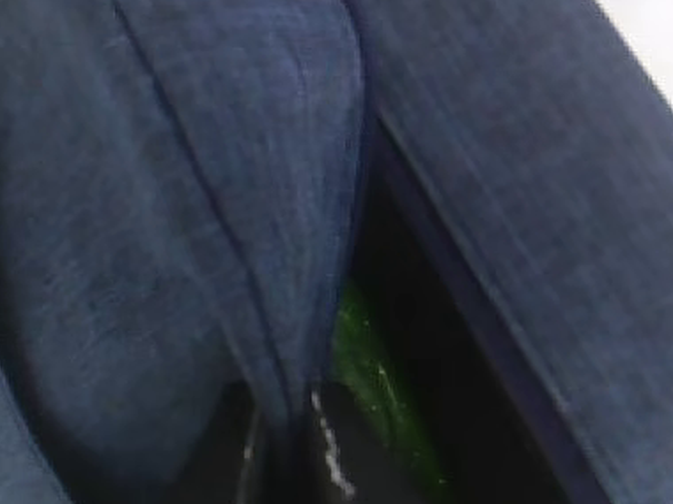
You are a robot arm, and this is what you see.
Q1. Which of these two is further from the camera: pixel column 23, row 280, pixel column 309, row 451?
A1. pixel column 23, row 280

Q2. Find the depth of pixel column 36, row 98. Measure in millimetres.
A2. 128 millimetres

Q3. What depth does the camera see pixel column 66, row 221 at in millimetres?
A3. 131 millimetres

